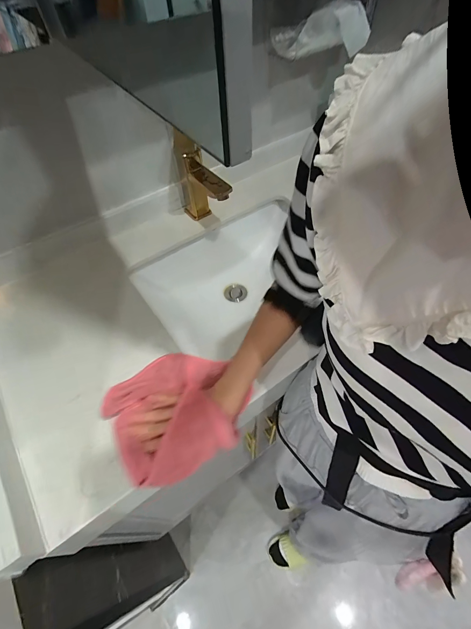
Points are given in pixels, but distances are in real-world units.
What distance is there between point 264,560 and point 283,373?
35.44 inches

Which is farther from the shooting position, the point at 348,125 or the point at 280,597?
the point at 280,597

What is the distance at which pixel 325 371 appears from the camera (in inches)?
14.30

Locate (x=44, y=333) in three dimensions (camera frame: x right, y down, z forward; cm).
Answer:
(-34.1, 3.6, 55.2)

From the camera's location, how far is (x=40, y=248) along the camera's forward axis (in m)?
0.632

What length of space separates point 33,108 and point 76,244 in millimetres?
269

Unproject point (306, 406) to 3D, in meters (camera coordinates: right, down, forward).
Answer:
(0.106, 0.137, 0.444)

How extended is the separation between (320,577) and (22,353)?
1.128 metres

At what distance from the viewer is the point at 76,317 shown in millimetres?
585

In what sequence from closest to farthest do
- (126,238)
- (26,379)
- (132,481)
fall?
1. (132,481)
2. (26,379)
3. (126,238)

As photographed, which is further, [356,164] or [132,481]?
[132,481]

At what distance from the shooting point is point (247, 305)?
29.70 inches

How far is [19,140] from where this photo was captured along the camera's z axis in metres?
0.490

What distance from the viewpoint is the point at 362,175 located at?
0.193 metres

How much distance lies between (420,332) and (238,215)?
2.047ft

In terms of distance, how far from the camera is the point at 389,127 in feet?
0.590

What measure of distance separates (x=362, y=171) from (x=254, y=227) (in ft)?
2.018

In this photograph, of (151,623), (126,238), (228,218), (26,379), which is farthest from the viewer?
(151,623)

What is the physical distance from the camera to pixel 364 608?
929 millimetres

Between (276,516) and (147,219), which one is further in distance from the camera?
(276,516)

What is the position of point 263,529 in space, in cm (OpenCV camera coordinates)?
(10.0, 76.8, 105.1)

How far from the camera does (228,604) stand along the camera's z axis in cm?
93.0

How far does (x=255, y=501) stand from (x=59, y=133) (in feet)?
3.939
